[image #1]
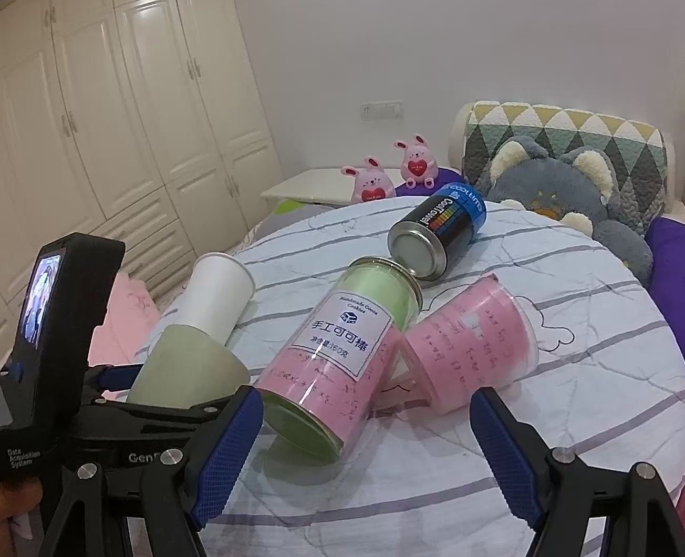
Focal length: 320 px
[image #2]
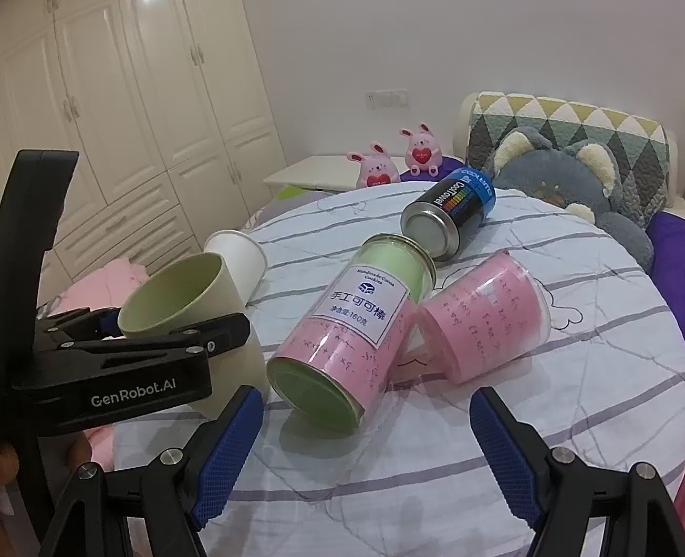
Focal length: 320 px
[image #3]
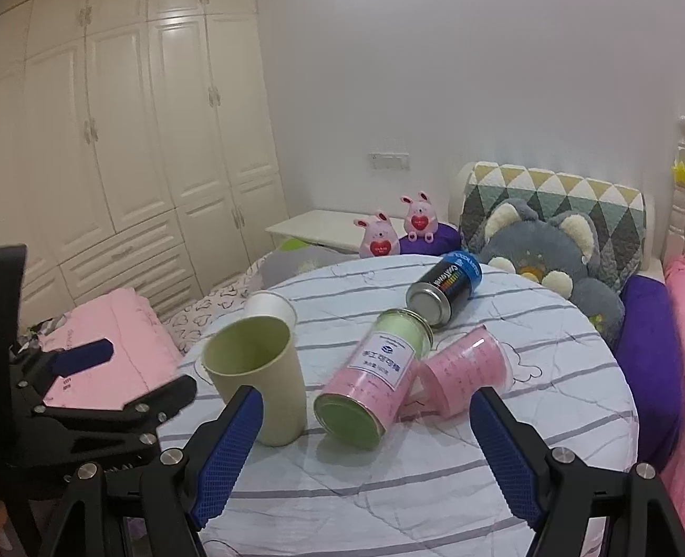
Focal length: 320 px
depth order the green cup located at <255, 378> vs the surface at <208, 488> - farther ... green cup located at <255, 378>
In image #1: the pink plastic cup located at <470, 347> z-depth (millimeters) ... 164
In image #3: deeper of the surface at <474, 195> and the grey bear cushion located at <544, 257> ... surface at <474, 195>
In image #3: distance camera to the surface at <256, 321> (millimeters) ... 285
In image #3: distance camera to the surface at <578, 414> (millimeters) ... 226
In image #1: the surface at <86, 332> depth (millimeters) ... 113
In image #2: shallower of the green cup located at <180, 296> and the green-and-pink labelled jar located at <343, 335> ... green-and-pink labelled jar
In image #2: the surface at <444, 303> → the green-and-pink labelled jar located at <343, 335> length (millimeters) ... 62
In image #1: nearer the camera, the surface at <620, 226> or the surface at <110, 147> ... surface at <620, 226>
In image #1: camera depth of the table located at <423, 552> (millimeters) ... 114
